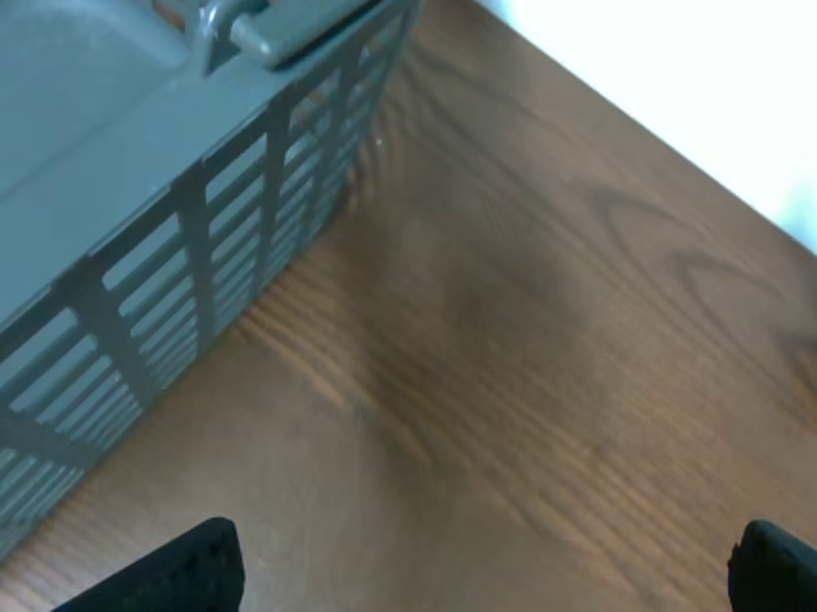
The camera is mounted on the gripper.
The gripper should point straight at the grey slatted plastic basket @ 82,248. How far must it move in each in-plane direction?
left 2.7 inches, up 1.6 inches
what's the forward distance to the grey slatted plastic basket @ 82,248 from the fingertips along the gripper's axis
1.2 inches
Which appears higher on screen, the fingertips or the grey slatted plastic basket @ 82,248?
the grey slatted plastic basket @ 82,248
